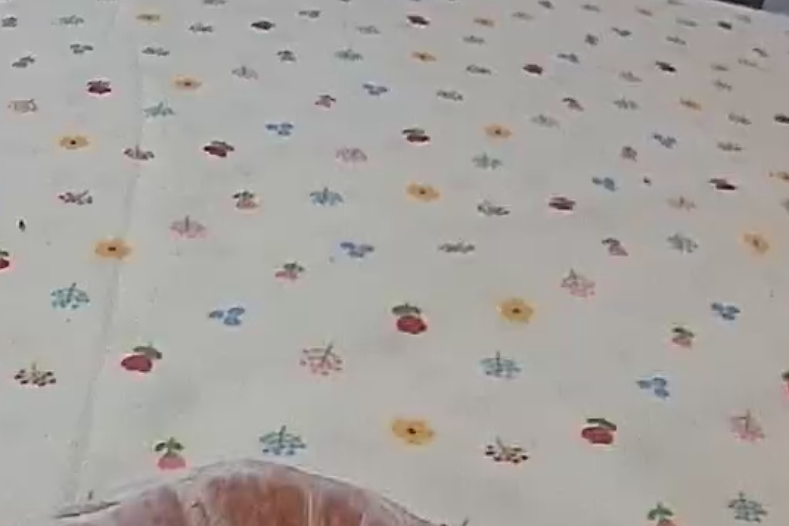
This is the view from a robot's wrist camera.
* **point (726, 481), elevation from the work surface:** 0.0cm
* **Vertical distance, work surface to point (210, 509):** 2.1cm
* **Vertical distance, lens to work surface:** 13.2cm
